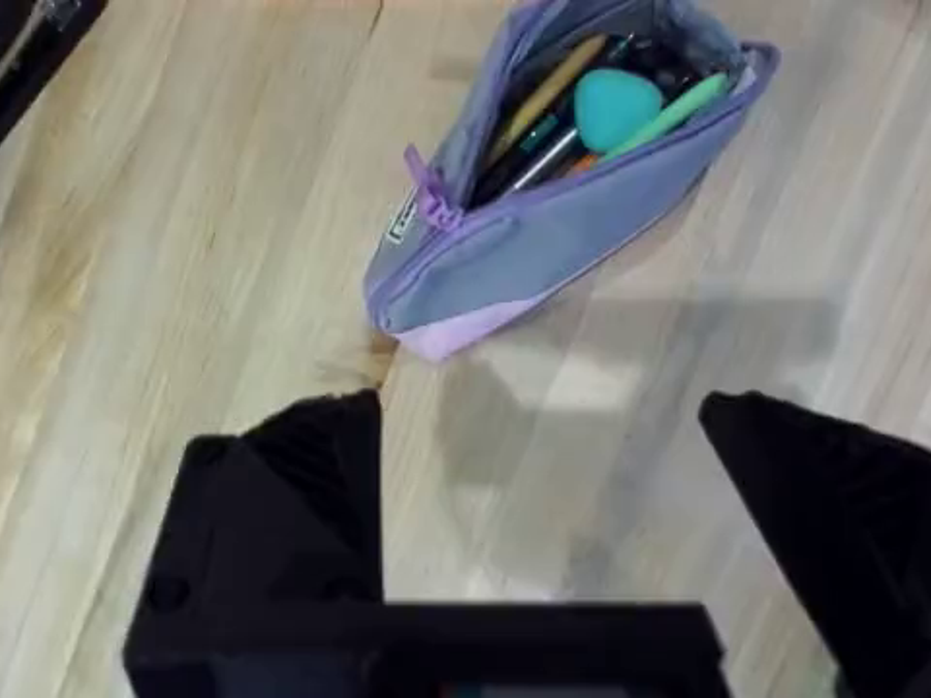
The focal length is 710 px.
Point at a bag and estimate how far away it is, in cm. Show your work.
Location: (468, 264)
Opposite edges: (465, 105), (637, 234)
Span in pixels = √((637 − 465)² + (234 − 105)²) = 215 px
Real span ≈ 10.3 cm
Distance = focal length × real span / span in pixels = 710 × 10.3 / 215 = 34.0 cm
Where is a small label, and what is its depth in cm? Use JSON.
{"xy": [394, 235], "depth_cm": 36.8}
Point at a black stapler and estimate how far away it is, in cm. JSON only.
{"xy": [14, 37], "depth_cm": 48.2}
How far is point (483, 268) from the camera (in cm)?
34.1
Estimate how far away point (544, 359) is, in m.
0.395
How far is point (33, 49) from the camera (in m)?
0.496
